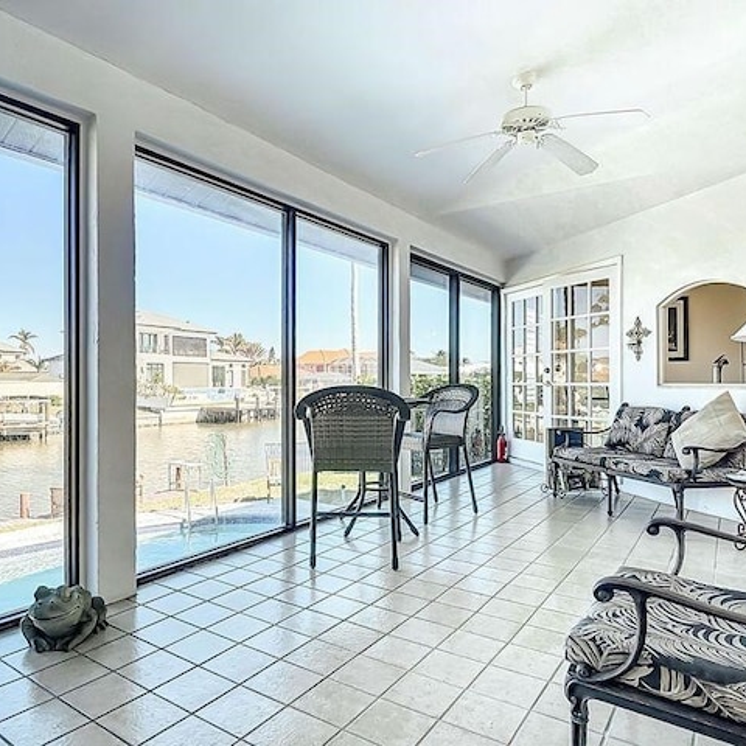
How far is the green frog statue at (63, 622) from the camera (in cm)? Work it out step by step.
Edges: (20, 619), (107, 618)
True size ≈ 35.3 cm
Size in pixels = √((107 − 20)² + (619 − 618)²) = 87 px
Focal length ≈ 580 px
Distance = focal length × true size / size in pixels = 580 × 35.3 / 87 = 235.3 cm
